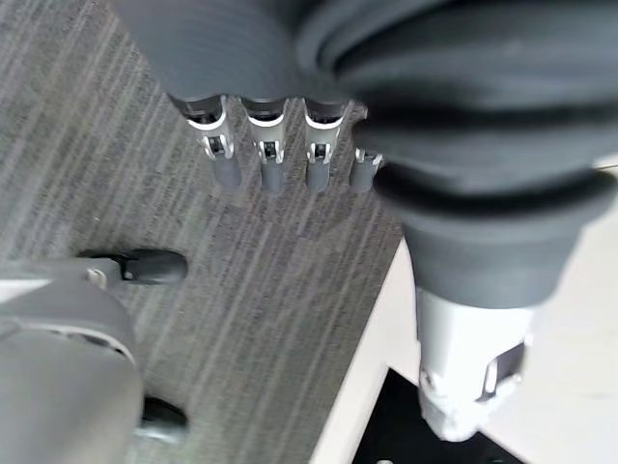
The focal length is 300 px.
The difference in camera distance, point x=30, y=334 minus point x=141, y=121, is -36 centimeters.
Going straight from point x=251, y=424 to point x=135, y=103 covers 70 centimeters.
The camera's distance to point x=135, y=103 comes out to 56 centimeters.
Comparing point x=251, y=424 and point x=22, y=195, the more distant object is point x=251, y=424.
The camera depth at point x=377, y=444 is 56 centimeters.
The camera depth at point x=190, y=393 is 61 centimeters.
